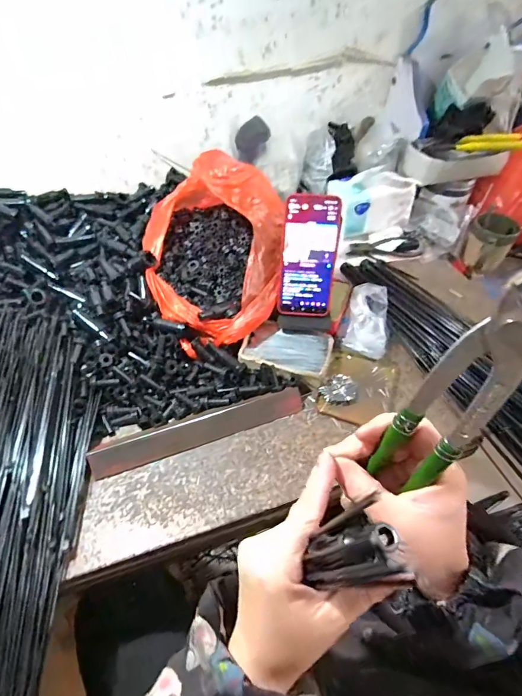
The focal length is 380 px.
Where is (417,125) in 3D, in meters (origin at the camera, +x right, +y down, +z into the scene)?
(0.312, -0.442, 0.796)

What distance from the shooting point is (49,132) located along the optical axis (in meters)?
0.671

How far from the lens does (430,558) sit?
22.6cm

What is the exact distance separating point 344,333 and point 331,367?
57mm

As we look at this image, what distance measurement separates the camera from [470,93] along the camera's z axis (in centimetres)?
82.6

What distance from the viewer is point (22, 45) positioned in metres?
0.590

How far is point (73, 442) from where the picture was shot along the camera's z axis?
18.49 inches

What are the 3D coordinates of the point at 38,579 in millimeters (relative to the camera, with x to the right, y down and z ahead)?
(-233, 243, 372)

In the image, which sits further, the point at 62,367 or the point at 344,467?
the point at 62,367

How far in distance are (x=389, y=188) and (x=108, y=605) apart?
0.837m

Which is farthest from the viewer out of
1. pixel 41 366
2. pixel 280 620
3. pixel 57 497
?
pixel 41 366

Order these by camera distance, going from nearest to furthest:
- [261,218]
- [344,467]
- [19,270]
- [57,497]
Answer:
[344,467]
[57,497]
[261,218]
[19,270]

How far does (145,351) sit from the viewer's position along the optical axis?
54.7 cm

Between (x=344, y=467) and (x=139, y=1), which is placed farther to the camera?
(x=139, y=1)

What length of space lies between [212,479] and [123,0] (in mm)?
717

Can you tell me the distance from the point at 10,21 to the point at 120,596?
0.861m

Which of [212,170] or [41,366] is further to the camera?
[212,170]

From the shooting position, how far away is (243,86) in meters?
0.727

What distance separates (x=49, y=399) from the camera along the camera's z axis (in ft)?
1.585

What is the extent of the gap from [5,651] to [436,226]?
0.912m

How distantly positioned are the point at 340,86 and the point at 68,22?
1.651ft

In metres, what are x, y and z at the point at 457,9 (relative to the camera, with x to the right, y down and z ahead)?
(0.383, -0.658, 0.792)

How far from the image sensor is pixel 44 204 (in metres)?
0.698
